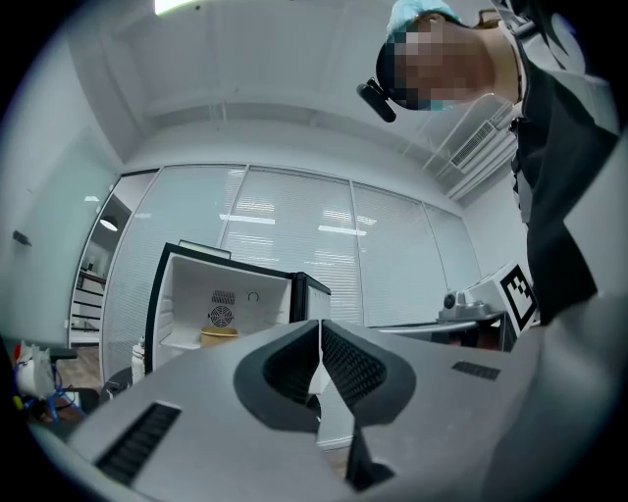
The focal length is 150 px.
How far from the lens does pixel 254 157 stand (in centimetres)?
136.0

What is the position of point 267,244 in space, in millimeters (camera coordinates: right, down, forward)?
(-363, -43, 1056)

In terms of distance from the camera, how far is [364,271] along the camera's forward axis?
1143mm

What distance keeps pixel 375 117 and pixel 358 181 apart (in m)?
1.142

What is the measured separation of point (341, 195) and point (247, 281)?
1223mm

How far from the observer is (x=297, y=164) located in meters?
1.437

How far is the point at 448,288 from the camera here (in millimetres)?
1286

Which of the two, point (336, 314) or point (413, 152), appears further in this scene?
point (413, 152)

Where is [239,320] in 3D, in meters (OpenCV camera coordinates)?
(-0.313, 0.285, 0.532)

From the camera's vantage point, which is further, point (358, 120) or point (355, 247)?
point (358, 120)

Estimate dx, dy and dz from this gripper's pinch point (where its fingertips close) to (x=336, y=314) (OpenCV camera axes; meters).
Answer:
(0.125, 0.389, 0.862)

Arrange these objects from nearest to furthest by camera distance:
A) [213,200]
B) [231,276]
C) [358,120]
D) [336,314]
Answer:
1. [231,276]
2. [336,314]
3. [213,200]
4. [358,120]

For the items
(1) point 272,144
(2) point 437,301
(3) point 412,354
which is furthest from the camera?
(1) point 272,144

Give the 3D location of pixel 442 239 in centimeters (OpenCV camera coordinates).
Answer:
(157.6, -13.6, 153.9)

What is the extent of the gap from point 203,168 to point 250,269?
1.517m

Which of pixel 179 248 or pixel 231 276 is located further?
pixel 231 276

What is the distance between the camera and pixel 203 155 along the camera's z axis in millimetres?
1238

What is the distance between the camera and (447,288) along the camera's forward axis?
1.285 meters

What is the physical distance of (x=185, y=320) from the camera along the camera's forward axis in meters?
0.403

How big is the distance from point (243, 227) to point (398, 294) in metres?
1.369

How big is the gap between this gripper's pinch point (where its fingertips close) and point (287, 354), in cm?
4.5

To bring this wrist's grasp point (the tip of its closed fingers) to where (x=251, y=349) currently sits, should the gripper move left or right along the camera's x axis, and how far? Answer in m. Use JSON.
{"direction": "left", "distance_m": 0.041}

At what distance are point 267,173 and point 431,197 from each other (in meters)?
2.257

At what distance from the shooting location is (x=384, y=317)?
1033 mm

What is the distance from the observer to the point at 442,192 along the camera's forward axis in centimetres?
199.7

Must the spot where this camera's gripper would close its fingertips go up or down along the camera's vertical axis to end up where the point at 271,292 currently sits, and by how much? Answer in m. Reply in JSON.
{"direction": "down", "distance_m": 0.120}

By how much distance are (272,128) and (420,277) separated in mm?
2514
